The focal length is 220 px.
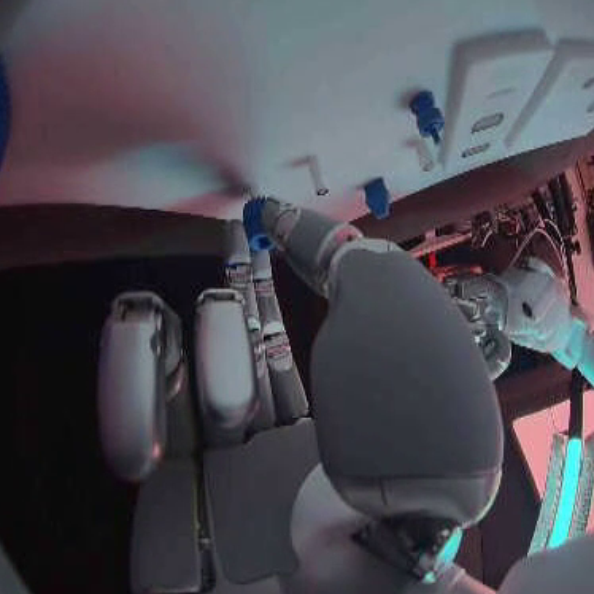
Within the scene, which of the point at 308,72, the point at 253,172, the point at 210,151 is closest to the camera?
the point at 308,72

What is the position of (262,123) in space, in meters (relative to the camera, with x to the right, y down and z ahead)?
(-0.016, -0.061, 0.082)

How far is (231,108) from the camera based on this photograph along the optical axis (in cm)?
6.9

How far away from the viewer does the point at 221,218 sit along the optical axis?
0.491 feet

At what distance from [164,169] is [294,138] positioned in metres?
0.06

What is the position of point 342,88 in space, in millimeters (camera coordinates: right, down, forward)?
(18, -70, 72)

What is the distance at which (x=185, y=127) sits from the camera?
0.07 m

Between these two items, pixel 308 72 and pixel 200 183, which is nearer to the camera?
pixel 308 72

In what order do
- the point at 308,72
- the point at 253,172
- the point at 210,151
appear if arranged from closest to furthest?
the point at 308,72
the point at 210,151
the point at 253,172

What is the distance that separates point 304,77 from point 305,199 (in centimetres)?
10.3

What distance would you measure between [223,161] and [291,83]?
0.154ft

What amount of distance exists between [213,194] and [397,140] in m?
0.12

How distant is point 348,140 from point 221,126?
70 millimetres

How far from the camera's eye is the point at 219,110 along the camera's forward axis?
68mm

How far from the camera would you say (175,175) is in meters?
0.09

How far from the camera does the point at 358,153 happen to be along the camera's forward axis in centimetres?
12.2

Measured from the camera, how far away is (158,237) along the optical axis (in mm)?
148

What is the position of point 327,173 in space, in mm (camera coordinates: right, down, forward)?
(21, -68, 138)

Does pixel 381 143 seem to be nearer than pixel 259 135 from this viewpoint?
No

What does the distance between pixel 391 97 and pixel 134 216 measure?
0.16 m

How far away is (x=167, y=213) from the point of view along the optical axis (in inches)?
4.93

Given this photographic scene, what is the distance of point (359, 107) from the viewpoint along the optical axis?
0.276 ft

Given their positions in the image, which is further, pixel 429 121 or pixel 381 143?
pixel 381 143
